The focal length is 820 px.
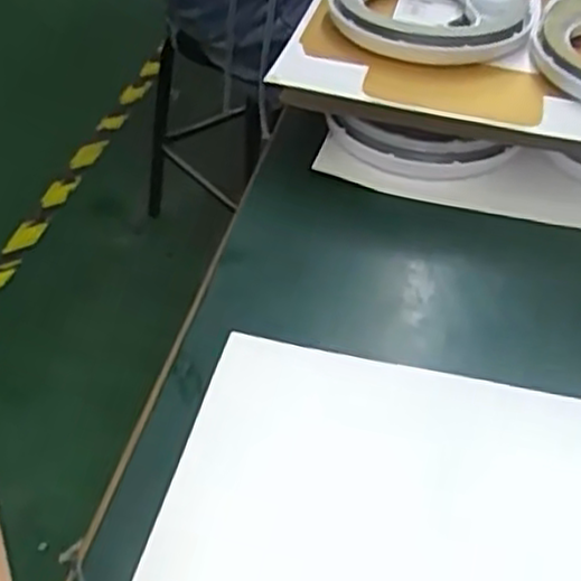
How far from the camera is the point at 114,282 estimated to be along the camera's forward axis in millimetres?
1535

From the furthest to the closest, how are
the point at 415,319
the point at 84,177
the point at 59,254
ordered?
the point at 84,177
the point at 59,254
the point at 415,319

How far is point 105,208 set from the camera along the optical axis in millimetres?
1744

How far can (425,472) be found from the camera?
41.5cm

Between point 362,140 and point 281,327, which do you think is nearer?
point 281,327

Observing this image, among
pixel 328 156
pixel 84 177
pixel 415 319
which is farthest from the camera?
pixel 84 177

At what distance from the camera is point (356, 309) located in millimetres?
416

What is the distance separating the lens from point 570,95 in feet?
1.52

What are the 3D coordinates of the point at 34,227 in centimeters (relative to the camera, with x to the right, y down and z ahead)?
(-51.5, -12.7, 166.4)

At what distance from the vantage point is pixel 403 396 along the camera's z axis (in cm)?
39.8

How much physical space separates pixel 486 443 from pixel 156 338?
1.06 meters

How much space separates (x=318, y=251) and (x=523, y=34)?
0.618 feet

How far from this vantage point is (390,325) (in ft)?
1.34

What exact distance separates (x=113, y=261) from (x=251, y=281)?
1.20 metres

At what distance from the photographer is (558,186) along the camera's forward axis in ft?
1.59

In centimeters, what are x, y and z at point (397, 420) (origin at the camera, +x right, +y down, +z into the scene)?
(5.3, 6.4, 40.5)

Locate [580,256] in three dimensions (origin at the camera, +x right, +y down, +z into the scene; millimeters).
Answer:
(164, -19, 454)

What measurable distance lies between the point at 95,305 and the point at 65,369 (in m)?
0.14

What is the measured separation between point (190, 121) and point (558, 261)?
3.833 ft

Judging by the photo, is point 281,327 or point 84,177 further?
point 84,177

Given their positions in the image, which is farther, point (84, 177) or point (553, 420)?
point (84, 177)

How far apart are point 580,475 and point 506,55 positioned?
0.827 feet

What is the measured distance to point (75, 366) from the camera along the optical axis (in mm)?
1420
